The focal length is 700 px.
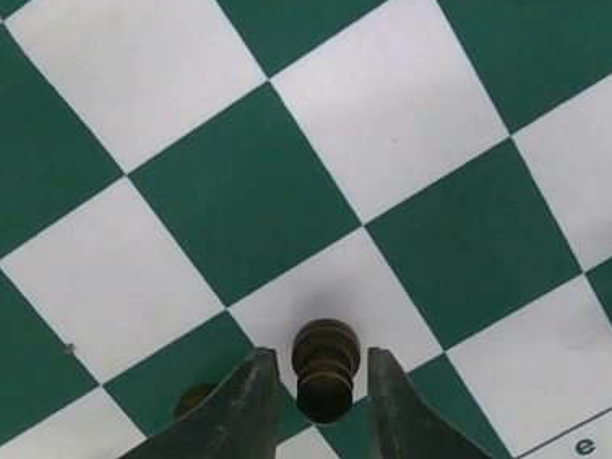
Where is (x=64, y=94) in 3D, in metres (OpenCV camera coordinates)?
(-0.049, -0.027, 0.150)

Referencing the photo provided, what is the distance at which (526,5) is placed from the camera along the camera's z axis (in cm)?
14.1

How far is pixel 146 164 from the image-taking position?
0.504ft

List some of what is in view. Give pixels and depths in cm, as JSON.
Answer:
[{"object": "small dark brown pawn", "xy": [327, 368], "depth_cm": 14.8}]

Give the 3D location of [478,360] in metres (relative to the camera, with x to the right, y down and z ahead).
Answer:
(0.041, 0.032, 0.165)

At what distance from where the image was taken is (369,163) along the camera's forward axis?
0.498 feet

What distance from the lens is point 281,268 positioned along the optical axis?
16.0 centimetres

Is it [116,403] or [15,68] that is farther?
[116,403]

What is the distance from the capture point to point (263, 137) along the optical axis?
0.495ft

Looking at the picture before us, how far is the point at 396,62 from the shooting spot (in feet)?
0.48

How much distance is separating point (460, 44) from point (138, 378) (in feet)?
0.35

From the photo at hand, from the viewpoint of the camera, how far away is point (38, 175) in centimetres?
15.5

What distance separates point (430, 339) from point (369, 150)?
4.7 cm

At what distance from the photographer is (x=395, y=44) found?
144 millimetres

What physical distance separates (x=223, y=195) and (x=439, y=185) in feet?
0.15

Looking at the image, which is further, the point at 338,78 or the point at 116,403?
the point at 116,403

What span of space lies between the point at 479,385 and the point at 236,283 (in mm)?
64
